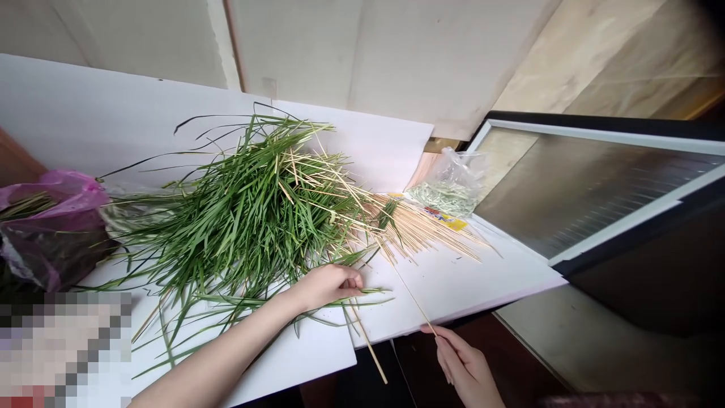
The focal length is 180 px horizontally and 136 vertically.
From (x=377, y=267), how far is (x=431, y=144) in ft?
2.178

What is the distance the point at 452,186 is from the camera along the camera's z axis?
649 millimetres

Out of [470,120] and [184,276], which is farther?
[470,120]

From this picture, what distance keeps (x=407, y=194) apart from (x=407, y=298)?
1.889 ft

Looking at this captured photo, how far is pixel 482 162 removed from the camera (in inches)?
25.34

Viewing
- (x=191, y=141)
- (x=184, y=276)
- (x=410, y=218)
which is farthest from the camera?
(x=410, y=218)

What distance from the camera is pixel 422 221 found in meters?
0.602

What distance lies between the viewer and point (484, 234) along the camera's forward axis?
60.4cm

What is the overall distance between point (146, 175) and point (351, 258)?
0.699 meters

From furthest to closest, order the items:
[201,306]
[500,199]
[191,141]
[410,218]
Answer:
[500,199], [410,218], [191,141], [201,306]

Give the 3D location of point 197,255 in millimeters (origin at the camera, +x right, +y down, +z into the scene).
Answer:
(-302, 123, 346)

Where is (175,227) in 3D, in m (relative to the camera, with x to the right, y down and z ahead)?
(-0.382, 0.058, 0.383)

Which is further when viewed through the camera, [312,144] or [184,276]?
[312,144]

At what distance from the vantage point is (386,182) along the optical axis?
0.765m

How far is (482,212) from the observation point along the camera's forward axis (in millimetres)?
755

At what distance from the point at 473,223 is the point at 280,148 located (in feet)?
2.293

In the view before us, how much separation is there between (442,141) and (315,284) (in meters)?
0.917

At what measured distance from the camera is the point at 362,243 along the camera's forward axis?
0.455 m

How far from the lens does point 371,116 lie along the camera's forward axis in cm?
56.5

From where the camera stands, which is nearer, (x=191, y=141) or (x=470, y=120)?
(x=191, y=141)

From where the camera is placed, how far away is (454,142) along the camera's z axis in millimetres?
817

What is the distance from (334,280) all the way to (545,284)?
529 mm

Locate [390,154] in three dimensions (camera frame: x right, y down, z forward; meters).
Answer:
(0.130, -0.258, 0.669)
